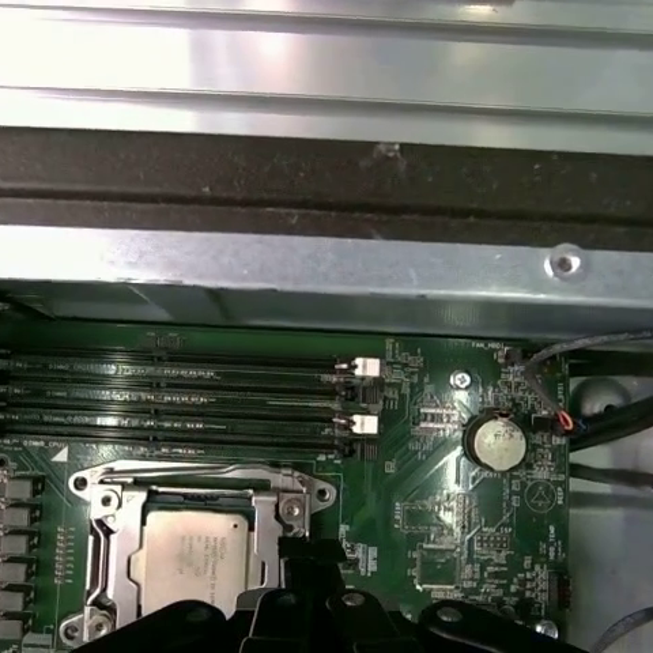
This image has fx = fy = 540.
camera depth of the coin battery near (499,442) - 20 cm
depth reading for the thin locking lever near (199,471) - 21 cm
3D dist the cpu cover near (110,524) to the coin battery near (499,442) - 15 cm
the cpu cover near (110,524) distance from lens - 20 cm
